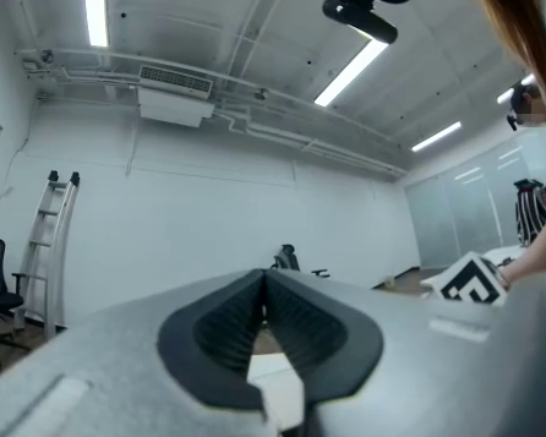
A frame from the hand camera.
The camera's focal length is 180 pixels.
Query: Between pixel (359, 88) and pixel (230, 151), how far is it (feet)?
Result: Straight line: 7.9 feet.
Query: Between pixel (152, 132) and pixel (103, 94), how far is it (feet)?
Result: Straight line: 3.2 feet.
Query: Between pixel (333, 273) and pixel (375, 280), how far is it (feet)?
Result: Straight line: 3.8 feet.
